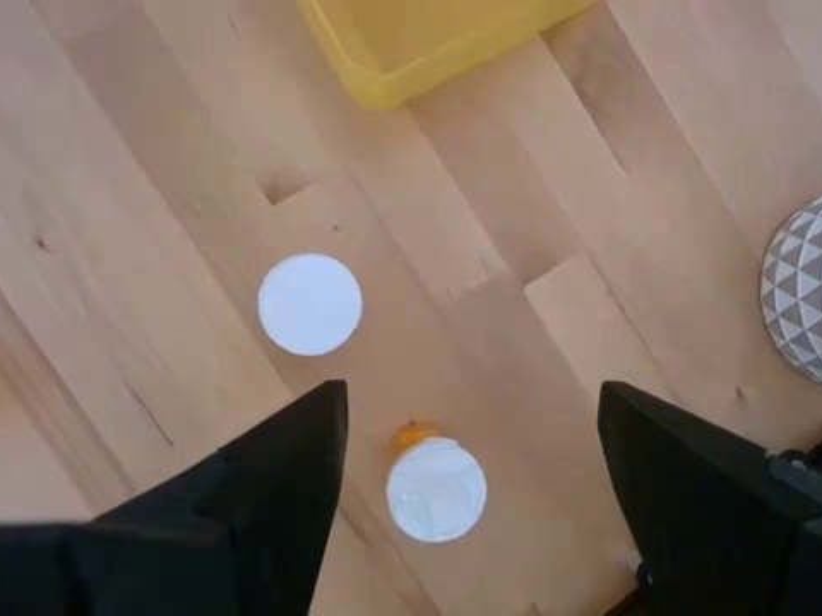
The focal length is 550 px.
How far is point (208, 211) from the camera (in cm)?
29.7
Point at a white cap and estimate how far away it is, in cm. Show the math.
Position in the image: (309, 291)
Endpoints: (259, 304), (362, 304)
Span in pixels = 362 - 259 = 103 px
Physical span ~ 4.4 cm
Depth = focal length * physical span / span in pixels = 550 * 4.4 / 103 = 23.5 cm
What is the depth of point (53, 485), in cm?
28.2
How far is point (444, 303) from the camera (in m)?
0.315
